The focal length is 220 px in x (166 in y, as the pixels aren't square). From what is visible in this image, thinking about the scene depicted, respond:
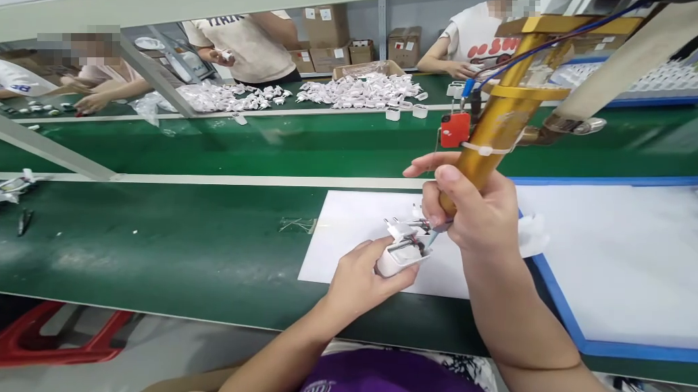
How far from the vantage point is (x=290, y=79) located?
109.8cm

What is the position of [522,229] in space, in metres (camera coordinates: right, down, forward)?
(0.297, 0.075, 0.371)

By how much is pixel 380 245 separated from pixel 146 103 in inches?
46.72

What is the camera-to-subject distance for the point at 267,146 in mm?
728

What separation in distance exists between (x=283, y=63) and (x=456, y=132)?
1189 mm

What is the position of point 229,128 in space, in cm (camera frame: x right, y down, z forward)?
(-44.3, -33.6, 81.1)

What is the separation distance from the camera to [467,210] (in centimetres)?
14.8

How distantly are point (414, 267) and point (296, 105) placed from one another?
880mm

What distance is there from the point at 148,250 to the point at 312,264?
0.370 meters

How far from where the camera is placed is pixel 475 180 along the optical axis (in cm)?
15.4

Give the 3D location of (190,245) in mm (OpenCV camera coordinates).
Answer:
(-328, 135, 480)

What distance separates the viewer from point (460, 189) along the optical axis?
0.464 feet

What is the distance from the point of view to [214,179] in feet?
1.874

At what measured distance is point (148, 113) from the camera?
87.9 centimetres

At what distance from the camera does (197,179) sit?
59.2cm

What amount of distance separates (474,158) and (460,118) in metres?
0.038

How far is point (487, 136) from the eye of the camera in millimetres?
127
